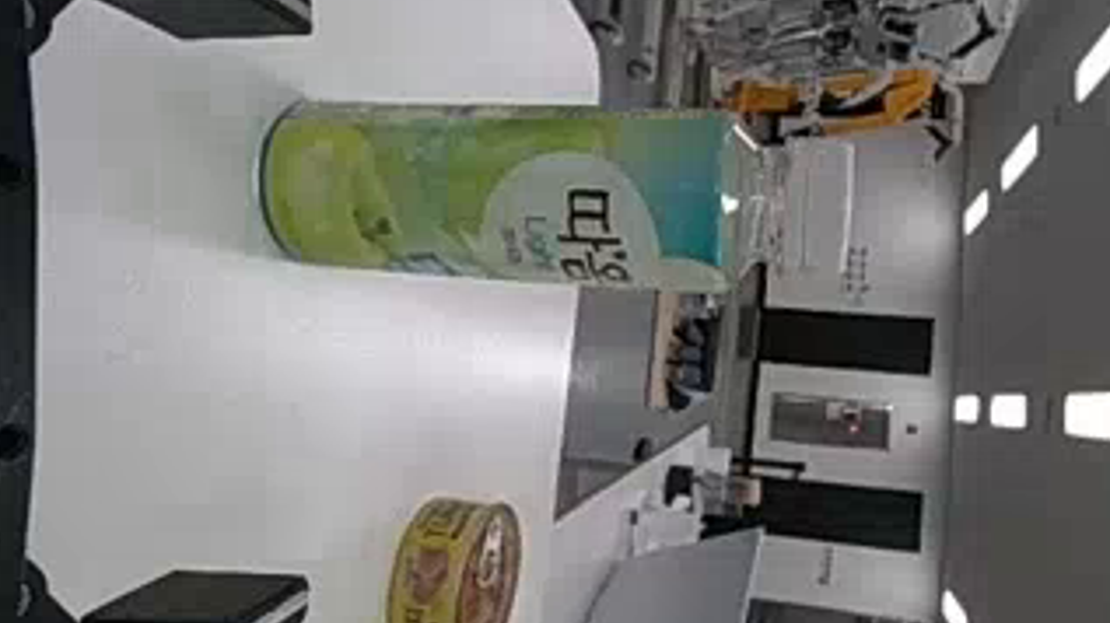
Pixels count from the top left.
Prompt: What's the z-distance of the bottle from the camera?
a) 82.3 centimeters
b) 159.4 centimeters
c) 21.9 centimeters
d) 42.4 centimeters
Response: c

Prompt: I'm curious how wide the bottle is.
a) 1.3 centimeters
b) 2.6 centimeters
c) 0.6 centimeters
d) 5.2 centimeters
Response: d

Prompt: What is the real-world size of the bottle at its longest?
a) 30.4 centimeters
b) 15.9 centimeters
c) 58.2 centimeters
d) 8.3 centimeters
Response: b

